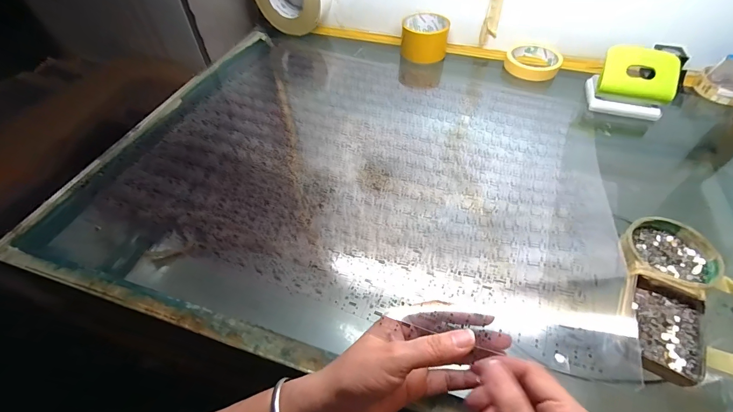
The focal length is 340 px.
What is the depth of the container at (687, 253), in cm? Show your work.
Edges: (620, 238), (732, 280)
Real span ≈ 12.4 cm
Apparent span = √((732 − 620)² + (280 − 238)²) = 120 px
Depth = focal length × real span / apparent span = 340 × 12.4 / 120 = 35.1 cm
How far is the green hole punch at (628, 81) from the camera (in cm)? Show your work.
Edges: (585, 83), (679, 83)
Real span ≈ 14.2 cm
Apparent span = 679 − 585 = 94 px
Depth = focal length × real span / apparent span = 340 × 14.2 / 94 = 51.4 cm
